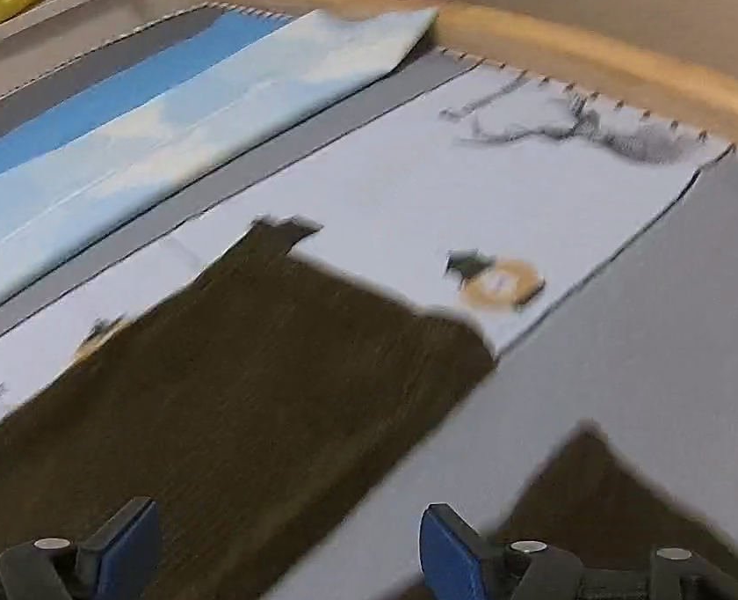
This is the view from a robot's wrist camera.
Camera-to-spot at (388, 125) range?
The spot at (388, 125) sits about 65.0 cm away.
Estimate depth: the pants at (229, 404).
It's roughly 38.9 cm from the lens.
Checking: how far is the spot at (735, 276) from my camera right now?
That's 41.1 cm.
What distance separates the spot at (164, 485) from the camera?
Depth: 35.0 cm.
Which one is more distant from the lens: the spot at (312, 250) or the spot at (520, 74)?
It's the spot at (520, 74).
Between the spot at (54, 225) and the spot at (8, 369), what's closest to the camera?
The spot at (8, 369).
